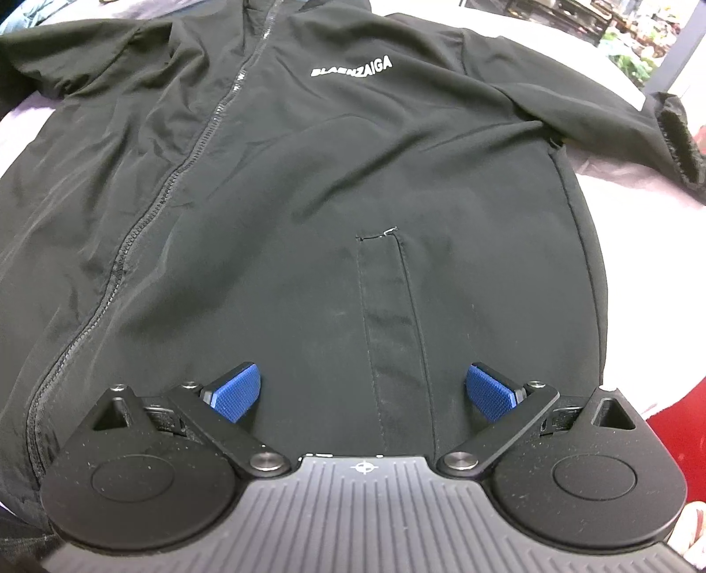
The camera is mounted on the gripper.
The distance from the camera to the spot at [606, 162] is 24.9 cm.
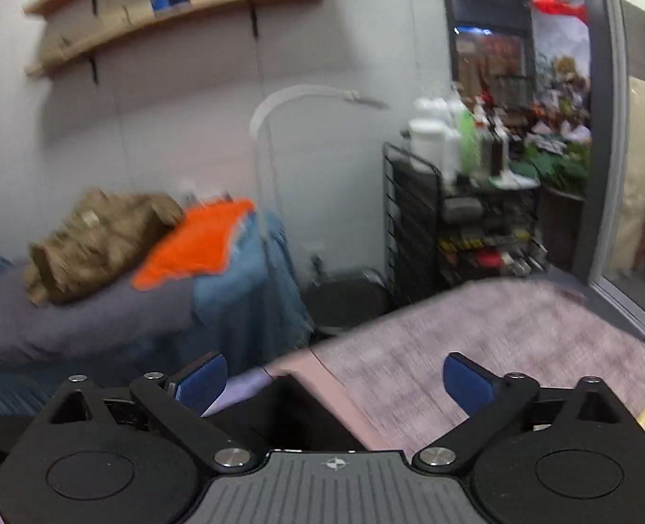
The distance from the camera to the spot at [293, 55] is 112.1 cm.
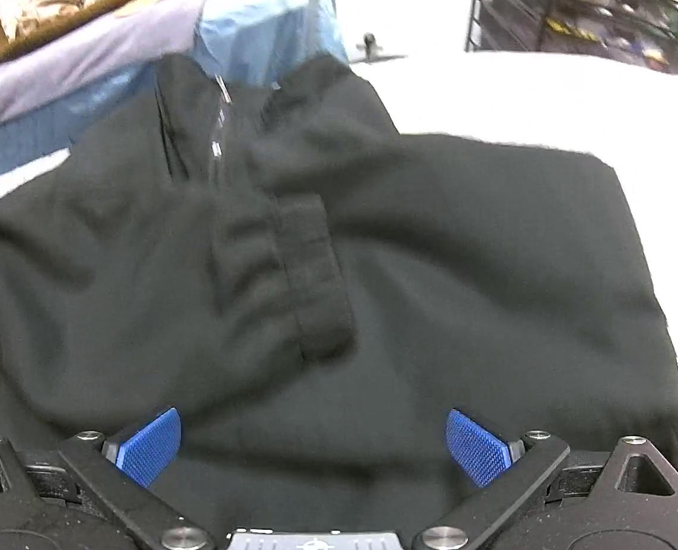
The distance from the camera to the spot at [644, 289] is 19.7 cm.
